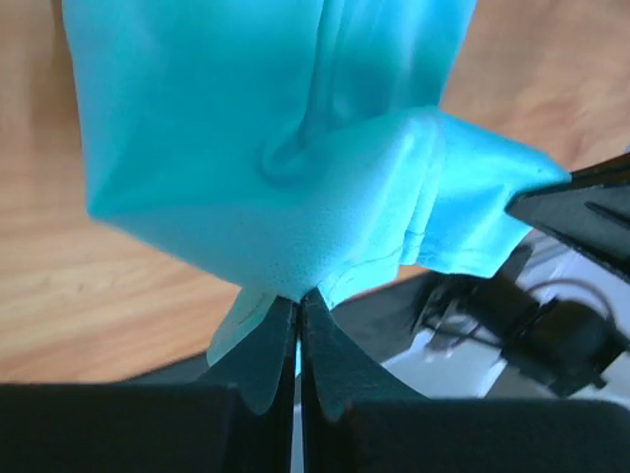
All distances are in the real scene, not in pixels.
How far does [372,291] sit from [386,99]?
195 millimetres

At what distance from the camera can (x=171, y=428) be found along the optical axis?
1.23 inches

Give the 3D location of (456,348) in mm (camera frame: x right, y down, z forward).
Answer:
(185, 146, 650)

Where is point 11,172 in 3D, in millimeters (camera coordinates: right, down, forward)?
(-115, -24, 182)

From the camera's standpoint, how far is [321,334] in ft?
0.330

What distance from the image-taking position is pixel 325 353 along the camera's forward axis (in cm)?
9.0

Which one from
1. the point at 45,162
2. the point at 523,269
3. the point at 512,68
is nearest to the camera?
the point at 45,162

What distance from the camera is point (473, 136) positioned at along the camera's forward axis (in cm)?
22.5

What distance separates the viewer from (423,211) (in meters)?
0.230

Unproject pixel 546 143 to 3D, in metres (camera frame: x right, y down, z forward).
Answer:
(0.221, -0.090, 0.472)

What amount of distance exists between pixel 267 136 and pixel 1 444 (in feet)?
0.707

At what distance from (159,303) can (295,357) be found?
0.197 metres

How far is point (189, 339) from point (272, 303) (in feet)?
0.671

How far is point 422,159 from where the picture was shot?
20.0 centimetres

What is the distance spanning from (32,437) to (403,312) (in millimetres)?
474

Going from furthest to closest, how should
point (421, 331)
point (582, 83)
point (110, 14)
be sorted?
point (421, 331), point (582, 83), point (110, 14)

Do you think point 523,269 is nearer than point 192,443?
No

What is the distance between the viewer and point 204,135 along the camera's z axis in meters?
0.218

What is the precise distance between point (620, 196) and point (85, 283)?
0.858ft

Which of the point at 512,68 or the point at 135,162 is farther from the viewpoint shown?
the point at 512,68

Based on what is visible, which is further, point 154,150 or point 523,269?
point 523,269

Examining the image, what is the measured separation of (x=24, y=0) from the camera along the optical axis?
0.152 metres

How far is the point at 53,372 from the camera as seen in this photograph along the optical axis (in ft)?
0.835
